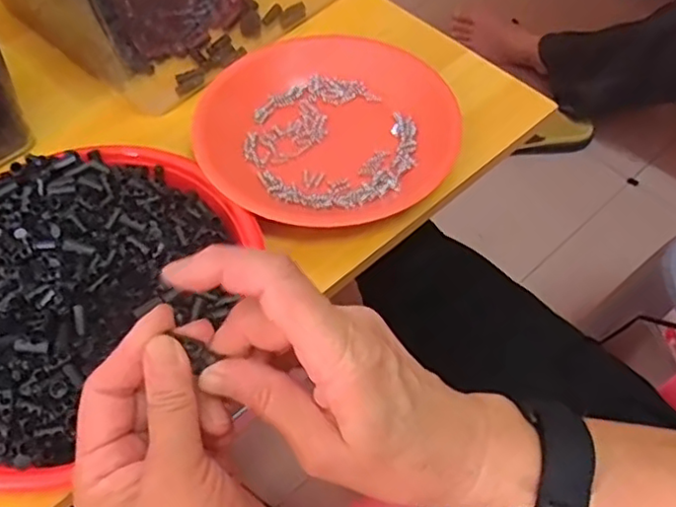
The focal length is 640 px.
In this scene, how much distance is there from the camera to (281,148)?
49.0cm

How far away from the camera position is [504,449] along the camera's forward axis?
0.265m

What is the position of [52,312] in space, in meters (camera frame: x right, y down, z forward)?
(-0.168, 0.035, 0.375)

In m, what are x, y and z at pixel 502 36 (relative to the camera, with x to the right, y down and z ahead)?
(0.326, -0.430, 1.258)

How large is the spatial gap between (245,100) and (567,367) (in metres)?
0.328

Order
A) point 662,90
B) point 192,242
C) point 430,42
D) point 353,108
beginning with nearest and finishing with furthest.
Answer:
point 192,242 < point 353,108 < point 430,42 < point 662,90

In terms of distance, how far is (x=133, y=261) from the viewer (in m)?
0.402

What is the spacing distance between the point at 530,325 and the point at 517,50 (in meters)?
0.883

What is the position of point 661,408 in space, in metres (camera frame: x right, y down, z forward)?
(0.232, 0.111, 0.456)

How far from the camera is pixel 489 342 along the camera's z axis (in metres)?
0.531

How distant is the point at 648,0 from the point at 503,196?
672 mm

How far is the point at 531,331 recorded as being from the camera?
52.8 cm

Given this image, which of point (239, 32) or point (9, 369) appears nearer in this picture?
point (9, 369)

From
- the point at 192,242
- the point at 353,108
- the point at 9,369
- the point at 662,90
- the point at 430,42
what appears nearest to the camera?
the point at 9,369

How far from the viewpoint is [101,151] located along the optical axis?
46.3 centimetres

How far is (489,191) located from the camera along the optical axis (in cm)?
112.1

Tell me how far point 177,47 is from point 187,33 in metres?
0.020

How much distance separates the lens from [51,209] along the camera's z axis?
423 millimetres

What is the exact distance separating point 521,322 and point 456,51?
0.242 metres

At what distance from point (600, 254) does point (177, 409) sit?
3.236 ft

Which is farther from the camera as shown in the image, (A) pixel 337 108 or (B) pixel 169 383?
(A) pixel 337 108

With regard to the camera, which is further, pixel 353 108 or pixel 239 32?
pixel 239 32

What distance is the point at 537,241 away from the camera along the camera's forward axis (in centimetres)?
111.4
